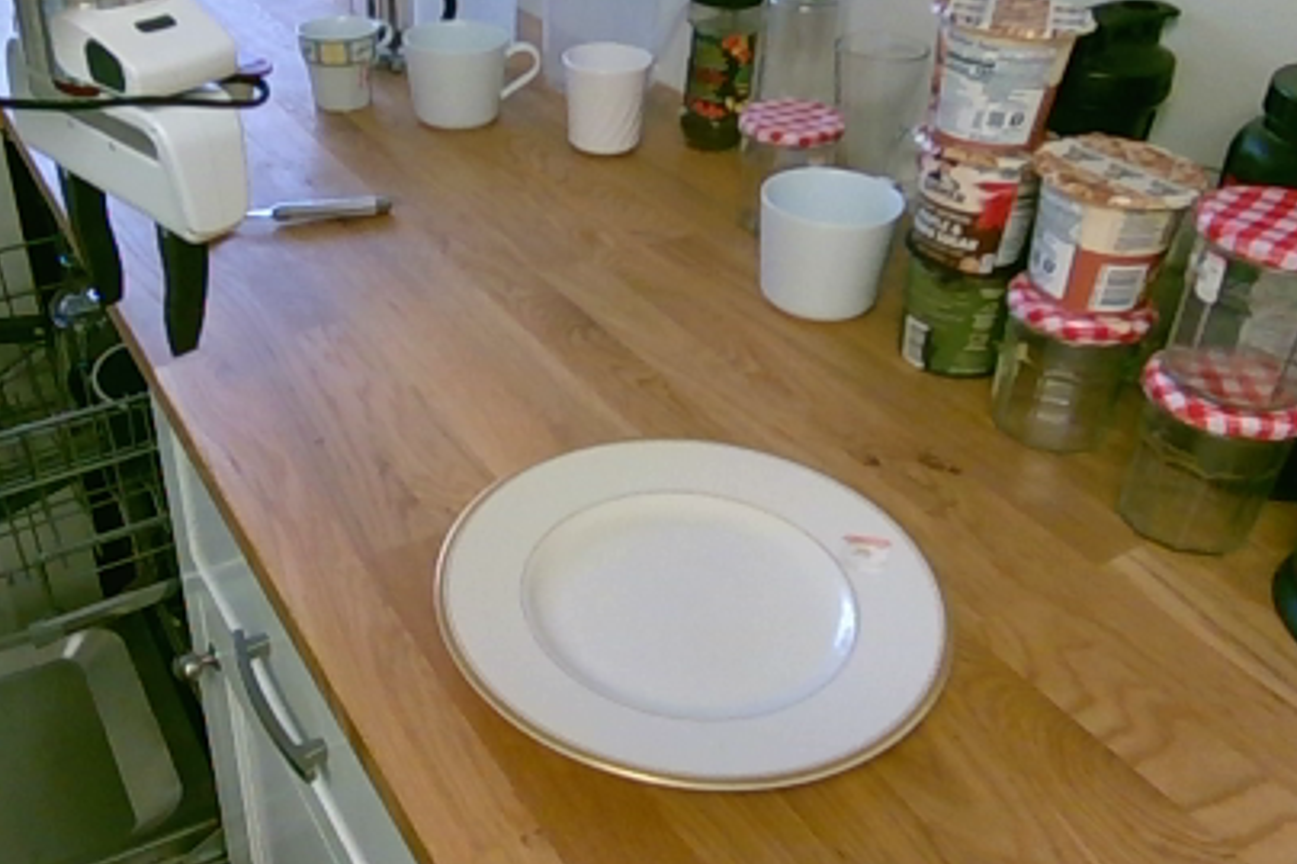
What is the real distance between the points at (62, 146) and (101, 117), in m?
0.057
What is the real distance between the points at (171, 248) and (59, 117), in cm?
11.0
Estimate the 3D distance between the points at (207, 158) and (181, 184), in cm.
1.9
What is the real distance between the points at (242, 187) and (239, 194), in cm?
0.4
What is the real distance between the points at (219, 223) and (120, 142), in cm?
7.6
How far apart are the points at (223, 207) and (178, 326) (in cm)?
10.4
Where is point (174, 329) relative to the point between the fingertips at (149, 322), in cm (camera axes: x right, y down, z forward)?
2.8, 0.6, -4.7
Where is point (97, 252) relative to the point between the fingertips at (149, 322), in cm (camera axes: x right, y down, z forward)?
-3.2, -4.5, -0.1
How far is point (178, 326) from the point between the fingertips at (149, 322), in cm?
5.7
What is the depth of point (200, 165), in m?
0.651
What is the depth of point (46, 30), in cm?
64.7
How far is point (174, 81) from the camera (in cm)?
63.2
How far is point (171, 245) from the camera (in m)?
0.705
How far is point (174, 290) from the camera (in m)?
0.724
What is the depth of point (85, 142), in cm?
71.8
